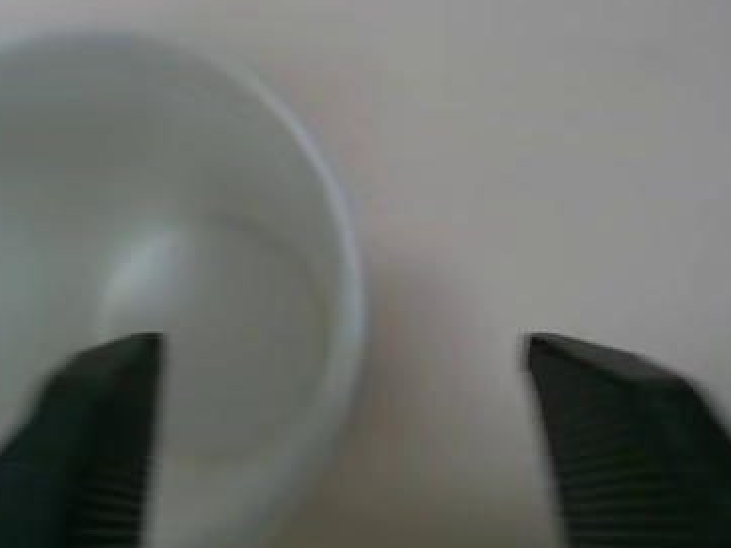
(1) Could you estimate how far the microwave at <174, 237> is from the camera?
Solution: not in this picture
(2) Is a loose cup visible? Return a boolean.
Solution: true
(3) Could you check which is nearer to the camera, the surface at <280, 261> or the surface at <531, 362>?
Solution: the surface at <531, 362>
